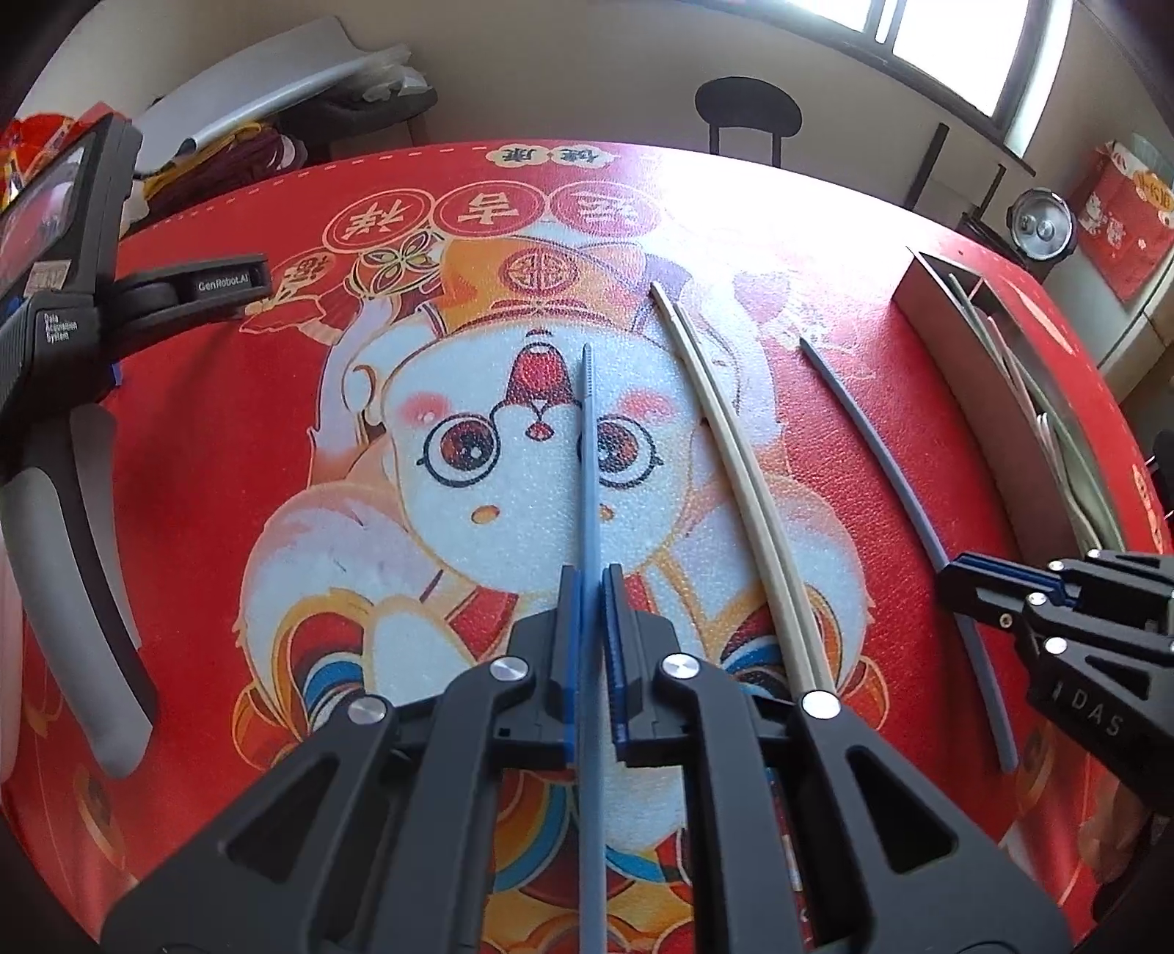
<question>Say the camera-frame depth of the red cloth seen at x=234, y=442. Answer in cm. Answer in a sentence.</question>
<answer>By my estimate, the red cloth seen at x=234, y=442 is 14.7 cm from the camera.</answer>
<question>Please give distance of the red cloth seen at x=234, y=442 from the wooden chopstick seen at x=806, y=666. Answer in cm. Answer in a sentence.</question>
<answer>The red cloth seen at x=234, y=442 and the wooden chopstick seen at x=806, y=666 sit about 22.9 cm from each other.</answer>
